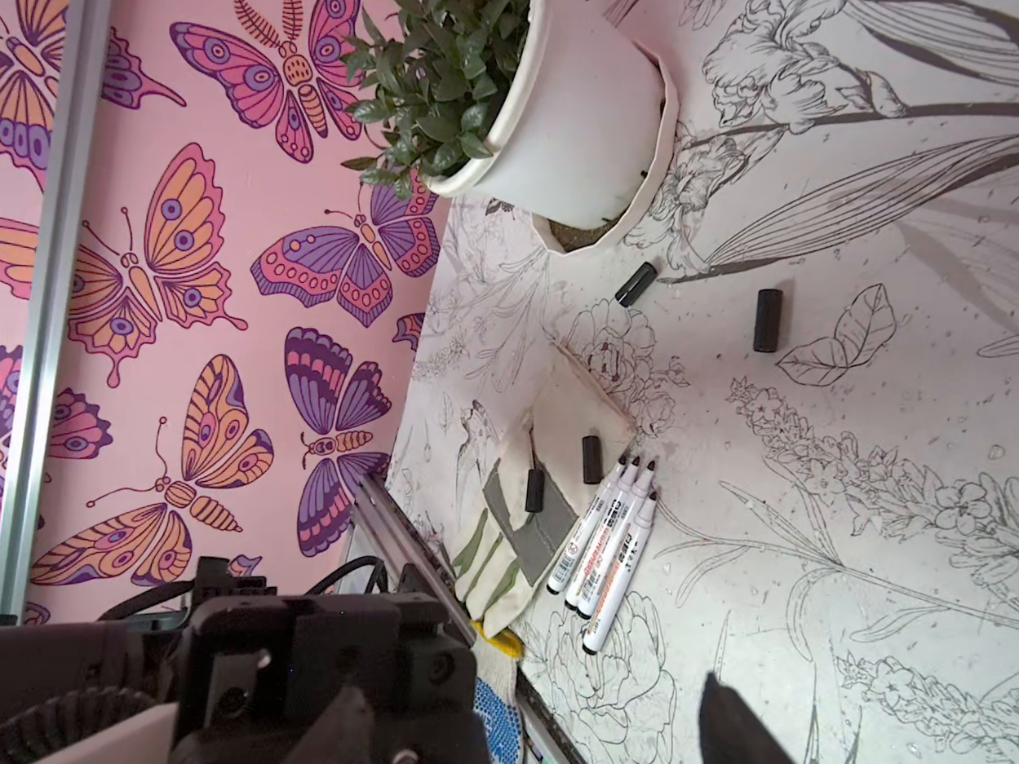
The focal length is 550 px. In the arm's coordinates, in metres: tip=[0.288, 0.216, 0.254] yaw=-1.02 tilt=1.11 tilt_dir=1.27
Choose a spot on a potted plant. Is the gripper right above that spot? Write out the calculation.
Potted plant: pixel (513, 106)
Spot straight below the gripper: (981, 631)
Gap right in the picture ≈ -0.140 m
Gap up in the picture ≈ 0.277 m
Picture right, in the arm's axes = (cos(yaw), sin(yaw)) = (cos(-1.02), sin(-1.02)) = (0.523, -0.852)
Picture up, in the arm's axes = (-sin(yaw), cos(yaw)) = (0.852, 0.523)
Move = gap right × picture right + gap up × picture up = -0.140 × (0.523, -0.852) + 0.277 × (0.852, 0.523) = (0.163, 0.264) m
New position = tip + move = (0.288, 0.216) + (0.163, 0.264) = (0.451, 0.480) m
Distance to move = √(0.163² + 0.264²) = 0.310 m
Lined up (within 0.02 m)? 0.310 ≥ 0.02, so no
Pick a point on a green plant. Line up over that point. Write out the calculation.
Green plant: pixel (443, 72)
Spot straight below the gripper: (981, 631)
Gap right in the picture ≈ -0.173 m
Gap up in the picture ≈ 0.309 m
Picture right, in the arm's axes = (cos(yaw), sin(yaw)) = (cos(-1.02), sin(-1.02)) = (0.523, -0.852)
Picture up, in the arm's axes = (-sin(yaw), cos(yaw)) = (0.852, 0.523)
Move = gap right × picture right + gap up × picture up = -0.173 × (0.523, -0.852) + 0.309 × (0.852, 0.523) = (0.173, 0.309) m
New position = tip + move = (0.288, 0.216) + (0.173, 0.309) = (0.461, 0.525) m
Distance to move = √(0.173² + 0.309²) = 0.354 m
Lined up already (within 0.02 m)? 0.354 ≥ 0.02, so no
